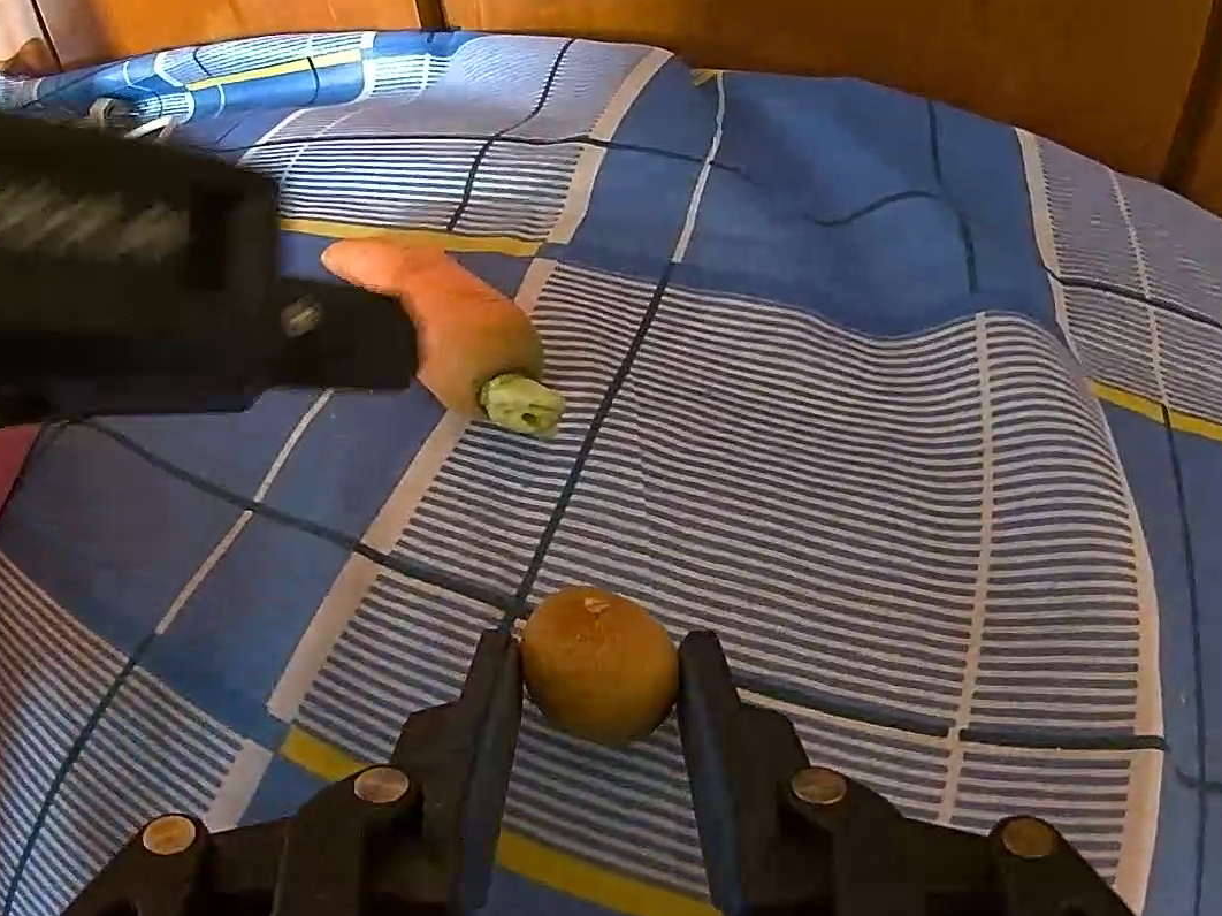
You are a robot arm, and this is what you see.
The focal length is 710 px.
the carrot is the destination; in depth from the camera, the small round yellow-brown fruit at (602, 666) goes farther
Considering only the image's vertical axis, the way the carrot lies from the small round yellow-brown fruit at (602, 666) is up.
